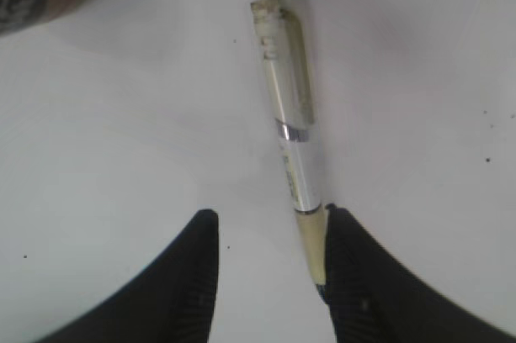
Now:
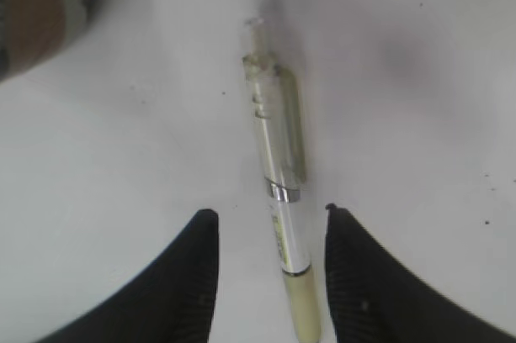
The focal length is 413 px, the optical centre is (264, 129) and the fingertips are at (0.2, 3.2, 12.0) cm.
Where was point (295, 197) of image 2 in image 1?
[304, 138]
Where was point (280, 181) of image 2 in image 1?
[290, 121]
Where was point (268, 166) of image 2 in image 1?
[277, 107]
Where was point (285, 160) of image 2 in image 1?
[294, 101]
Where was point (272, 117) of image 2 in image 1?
[279, 58]
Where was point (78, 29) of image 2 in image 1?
out of view
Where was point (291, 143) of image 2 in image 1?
[298, 84]
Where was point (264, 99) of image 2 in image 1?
[272, 41]
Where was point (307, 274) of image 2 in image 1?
[319, 213]
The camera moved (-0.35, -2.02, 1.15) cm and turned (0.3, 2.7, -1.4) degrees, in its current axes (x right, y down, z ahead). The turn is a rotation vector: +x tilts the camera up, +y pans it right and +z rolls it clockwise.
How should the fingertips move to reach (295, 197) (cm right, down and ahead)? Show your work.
Same point in image 1: (304, 138)
Lens distortion: small
Corrected for the turn = (304, 138) rotated by (-0.3, -2.7, 1.4) degrees = (284, 141)
Disparity in y = 141 − 197 = -56 px
Pixels from centre = 141 − 129 = 12 px
Depth = (focal length × move down − pixels from centre × move ahead) / disparity = (413 × (-2.02) − 12 × 1.15) / (-56) = (-834.26 − 13.8) / (-56) = -848.06 / (-56) = 15.1 cm
Right of the camera = (x − centre x) × depth / focal length = (295 − 264) × 15.1 / 413 = 1.1 cm
Down from the camera = (y − centre y) × depth / focal length = (197 − 129) × 15.1 / 413 = 2.5 cm
From the fingertips = (right, down, depth) − fingertips = (1.1, 2.5, 15.1) − (0.2, 3.2, 12.0) = (0.9, -0.7, 3.1) cm
Between the fingers? no
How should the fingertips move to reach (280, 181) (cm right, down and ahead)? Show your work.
Same point in image 1: (290, 121)
Lens distortion: small
Corrected for the turn = (290, 121) rotated by (-0.3, -2.7, 1.4) degrees = (271, 124)
Disparity in y = 124 − 181 = -57 px
Pixels from centre = 124 − 129 = -5 px
Depth = (focal length × move down − pixels from centre × move ahead) / disparity = (413 × (-2.02) − (-5) × 1.15) / (-57) = (-834.26 − (-5.75)) / (-57) = -828.51 / (-57) = 14.5 cm
Right of the camera = (x − centre x) × depth / focal length = (280 − 264) × 14.5 / 413 = 0.6 cm
Down from the camera = (y − centre y) × depth / focal length = (181 − 129) × 14.5 / 413 = 1.8 cm
From the fingertips = (right, down, depth) − fingertips = (0.6, 1.8, 14.5) − (0.2, 3.2, 12.0) = (0.4, -1.4, 2.5) cm
Between the fingers? no
